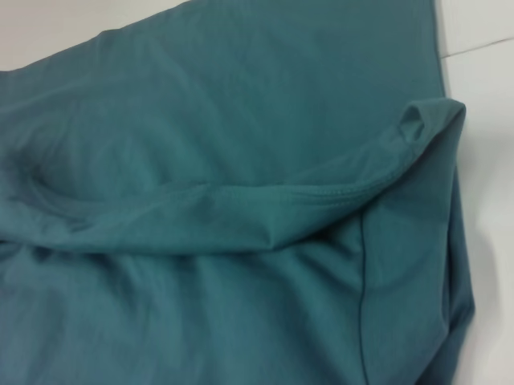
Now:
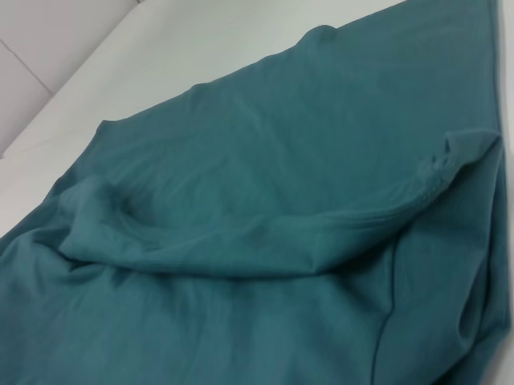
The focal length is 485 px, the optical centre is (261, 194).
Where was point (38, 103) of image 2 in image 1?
out of view
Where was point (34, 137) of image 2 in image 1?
out of view
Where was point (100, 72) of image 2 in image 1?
out of view
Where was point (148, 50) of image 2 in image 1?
out of view
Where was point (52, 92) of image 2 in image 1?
out of view
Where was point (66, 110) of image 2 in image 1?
out of view
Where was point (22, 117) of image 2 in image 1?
out of view
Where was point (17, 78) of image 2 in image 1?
out of view
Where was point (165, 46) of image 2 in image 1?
out of view
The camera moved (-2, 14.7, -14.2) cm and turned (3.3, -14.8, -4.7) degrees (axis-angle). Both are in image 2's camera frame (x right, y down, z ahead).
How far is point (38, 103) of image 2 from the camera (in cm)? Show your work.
Same point in image 1: out of view, so can't triangulate
Estimated depth ≈ 110.6 cm
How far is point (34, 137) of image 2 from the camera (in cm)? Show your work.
Same point in image 1: out of view, so can't triangulate
Estimated depth ≈ 93.4 cm
